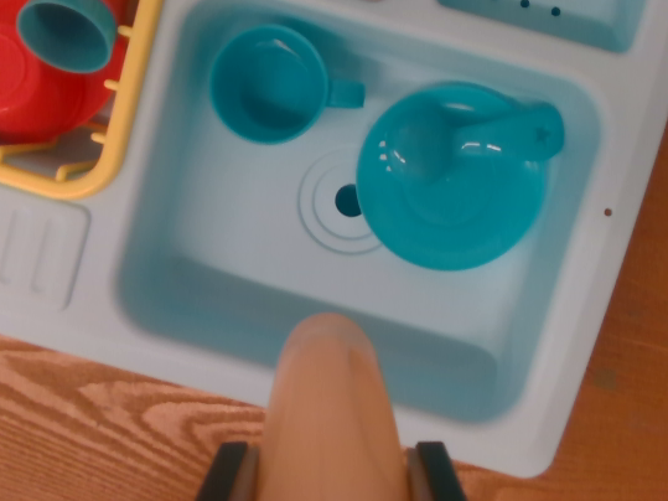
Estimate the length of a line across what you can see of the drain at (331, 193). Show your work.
Real size ≈ 5.5 cm
Endpoints: (323, 156), (345, 253)
Apparent size = √((345 − 323)² + (253 − 156)²) = 99 px
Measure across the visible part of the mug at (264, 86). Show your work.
Real size ≈ 5.9 cm
Endpoints: (216, 110), (322, 59)
Apparent size = √((322 − 216)² + (110 − 59)²) = 118 px
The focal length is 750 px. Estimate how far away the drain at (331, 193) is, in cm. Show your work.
Distance from the camera = focal length × real size ÷ apparent size = 750 × 5.5 ÷ 99 = 41.7 cm
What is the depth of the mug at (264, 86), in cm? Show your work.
Distance from the camera = focal length × real size ÷ apparent size = 750 × 5.9 ÷ 118 = 37.5 cm
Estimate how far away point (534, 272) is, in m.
0.392
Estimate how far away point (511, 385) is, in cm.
37.6
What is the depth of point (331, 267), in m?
0.418
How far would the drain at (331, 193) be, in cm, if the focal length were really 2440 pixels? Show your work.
Distance from the camera = focal length × real size ÷ apparent size = 2440 × 5.5 ÷ 99 = 135.6 cm
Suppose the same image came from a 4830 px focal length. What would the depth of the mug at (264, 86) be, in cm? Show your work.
Distance from the camera = focal length × real size ÷ apparent size = 4830 × 5.9 ÷ 118 = 241.5 cm
